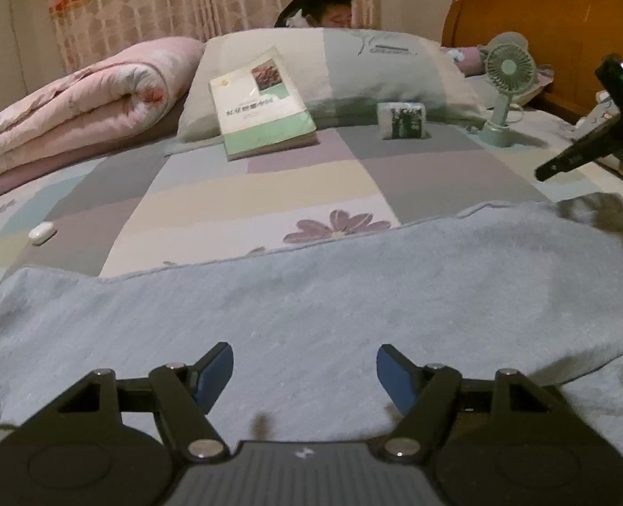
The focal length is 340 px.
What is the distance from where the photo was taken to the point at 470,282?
271 mm

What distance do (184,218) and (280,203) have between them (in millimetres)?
127

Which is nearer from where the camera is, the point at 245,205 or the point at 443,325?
the point at 443,325

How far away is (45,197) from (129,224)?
42.9cm

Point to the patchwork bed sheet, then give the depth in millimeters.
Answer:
(227, 183), 483 millimeters

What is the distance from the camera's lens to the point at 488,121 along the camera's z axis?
21.73 inches

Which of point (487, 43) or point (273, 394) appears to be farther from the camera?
point (487, 43)

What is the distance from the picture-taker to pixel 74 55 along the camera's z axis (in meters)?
1.650

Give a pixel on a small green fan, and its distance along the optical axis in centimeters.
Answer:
(508,72), 48.2 centimeters

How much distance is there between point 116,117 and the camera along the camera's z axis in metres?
0.713

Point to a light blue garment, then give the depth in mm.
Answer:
(307,292), 286 mm

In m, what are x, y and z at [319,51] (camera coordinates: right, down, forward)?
(0.018, -0.440, 0.636)

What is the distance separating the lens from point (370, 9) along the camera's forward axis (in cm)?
186.7

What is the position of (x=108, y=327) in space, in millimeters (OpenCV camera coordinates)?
(-187, 67, 264)

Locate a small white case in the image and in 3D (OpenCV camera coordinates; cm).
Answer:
(42, 231), at (-44.0, -4.3, 41.9)

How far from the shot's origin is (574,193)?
394mm

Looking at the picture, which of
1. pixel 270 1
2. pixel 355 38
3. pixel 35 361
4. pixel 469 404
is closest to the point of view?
pixel 469 404

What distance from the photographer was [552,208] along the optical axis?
32.7 centimetres

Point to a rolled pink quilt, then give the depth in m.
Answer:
(82, 107), 0.674 m

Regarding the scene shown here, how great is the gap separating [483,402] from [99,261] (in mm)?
416

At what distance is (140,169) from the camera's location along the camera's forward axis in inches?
24.01

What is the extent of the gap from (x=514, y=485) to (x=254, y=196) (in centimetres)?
43.2

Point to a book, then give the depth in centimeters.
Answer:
(262, 102), 60.3 centimeters
